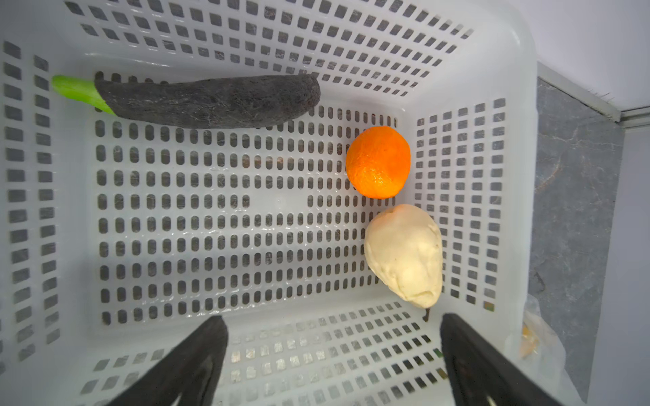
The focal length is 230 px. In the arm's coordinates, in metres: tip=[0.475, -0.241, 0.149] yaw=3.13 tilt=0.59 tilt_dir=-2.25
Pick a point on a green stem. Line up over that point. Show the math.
Green stem: pixel (83, 90)
Where the gripper would land: (274, 258)
Gap right in the picture ≈ -0.119 m
Gap up in the picture ≈ 0.113 m
Picture right, in the arm's axes = (cos(yaw), sin(yaw)) = (cos(3.13), sin(3.13)) = (-1.000, 0.012)
Picture up, in the arm's axes = (-sin(yaw), cos(yaw)) = (-0.012, -1.000)
Move = gap right × picture right + gap up × picture up = -0.119 × (-1.000, 0.012) + 0.113 × (-0.012, -1.000) = (0.118, -0.114) m
Goal = tip + move = (0.475, -0.241) + (0.118, -0.114) = (0.593, -0.355) m
Distance to move = √(0.118² + (-0.114)²) = 0.164 m
Lined up before moving (within 0.02 m)? 0.164 ≥ 0.02, so no
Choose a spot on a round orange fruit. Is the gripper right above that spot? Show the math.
Round orange fruit: pixel (377, 161)
Where the gripper would land: (274, 258)
Gap right in the picture ≈ 0.075 m
Gap up in the picture ≈ 0.080 m
Picture right, in the arm's axes = (cos(yaw), sin(yaw)) = (cos(3.13), sin(3.13)) = (-1.000, 0.012)
Picture up, in the arm's axes = (-sin(yaw), cos(yaw)) = (-0.012, -1.000)
Move = gap right × picture right + gap up × picture up = 0.075 × (-1.000, 0.012) + 0.080 × (-0.012, -1.000) = (-0.076, -0.079) m
Goal = tip + move = (0.475, -0.241) + (-0.076, -0.079) = (0.399, -0.320) m
Distance to move = √((-0.076)² + (-0.079)²) = 0.110 m
Lined up (within 0.02 m)? 0.110 ≥ 0.02, so no
